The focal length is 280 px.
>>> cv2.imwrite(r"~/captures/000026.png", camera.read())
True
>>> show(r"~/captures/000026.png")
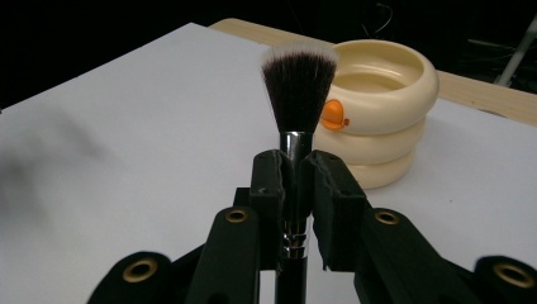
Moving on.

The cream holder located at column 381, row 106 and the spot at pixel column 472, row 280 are 14.4 centimeters apart.
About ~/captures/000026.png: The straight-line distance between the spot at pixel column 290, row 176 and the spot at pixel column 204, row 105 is 30.5 centimeters.
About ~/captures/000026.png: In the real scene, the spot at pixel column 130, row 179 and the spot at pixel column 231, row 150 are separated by 11.2 centimeters, point to point.
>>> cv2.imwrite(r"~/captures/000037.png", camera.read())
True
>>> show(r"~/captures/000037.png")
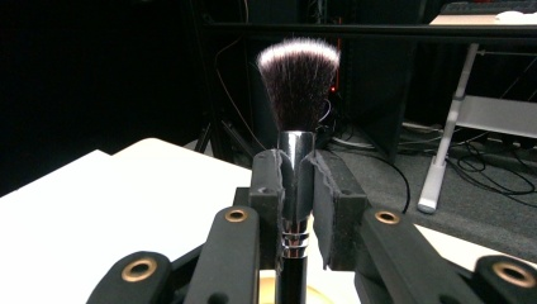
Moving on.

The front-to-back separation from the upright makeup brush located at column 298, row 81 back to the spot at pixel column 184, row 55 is 109.1 centimeters.
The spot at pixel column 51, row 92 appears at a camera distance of 78.7 centimeters.
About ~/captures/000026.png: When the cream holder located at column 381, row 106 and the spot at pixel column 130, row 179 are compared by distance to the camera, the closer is the cream holder located at column 381, row 106.
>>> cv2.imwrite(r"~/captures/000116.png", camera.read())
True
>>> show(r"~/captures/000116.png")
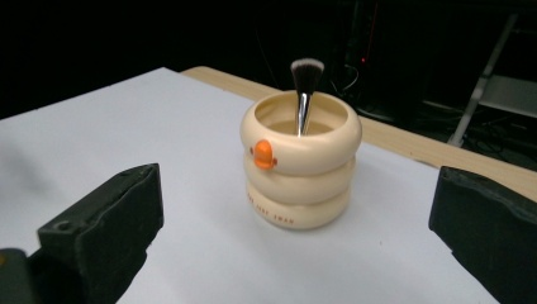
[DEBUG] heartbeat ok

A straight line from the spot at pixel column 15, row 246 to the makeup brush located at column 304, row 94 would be 29.9 centimeters long.
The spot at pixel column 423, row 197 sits 27.8 centimeters from the camera.
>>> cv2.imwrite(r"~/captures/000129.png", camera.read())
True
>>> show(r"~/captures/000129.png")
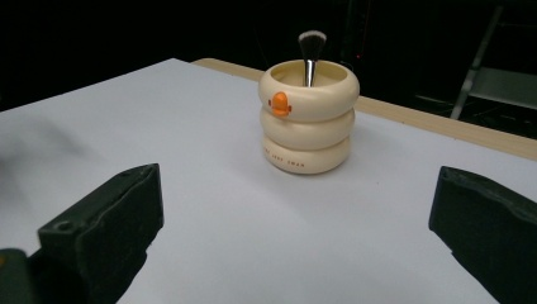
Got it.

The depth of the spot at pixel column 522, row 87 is 127.3 centimeters.
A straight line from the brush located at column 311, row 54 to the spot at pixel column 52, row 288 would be 28.9 centimeters long.
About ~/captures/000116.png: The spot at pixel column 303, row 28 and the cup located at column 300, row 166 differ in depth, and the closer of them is the cup located at column 300, row 166.
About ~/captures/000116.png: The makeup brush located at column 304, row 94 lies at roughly 24.9 centimeters from the camera.
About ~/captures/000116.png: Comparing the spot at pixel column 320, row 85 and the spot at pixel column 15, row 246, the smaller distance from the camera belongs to the spot at pixel column 15, row 246.
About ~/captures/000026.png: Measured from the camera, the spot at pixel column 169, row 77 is 43.1 centimeters away.
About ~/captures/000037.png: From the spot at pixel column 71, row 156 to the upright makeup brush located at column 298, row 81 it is 100.3 centimeters.
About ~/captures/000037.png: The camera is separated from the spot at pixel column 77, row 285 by 26.2 centimeters.
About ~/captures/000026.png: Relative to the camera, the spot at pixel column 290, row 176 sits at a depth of 8.5 centimeters.
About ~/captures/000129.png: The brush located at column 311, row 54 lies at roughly 29.6 centimeters from the camera.
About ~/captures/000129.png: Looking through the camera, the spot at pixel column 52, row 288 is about 5.4 centimeters away.
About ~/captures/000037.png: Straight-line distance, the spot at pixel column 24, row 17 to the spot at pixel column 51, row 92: 19.5 centimeters.
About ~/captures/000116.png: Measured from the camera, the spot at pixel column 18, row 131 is 41.4 centimeters away.
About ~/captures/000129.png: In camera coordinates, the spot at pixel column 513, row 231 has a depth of 6.3 centimeters.
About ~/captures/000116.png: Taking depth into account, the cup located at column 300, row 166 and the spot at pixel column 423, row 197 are 15.6 centimeters apart.
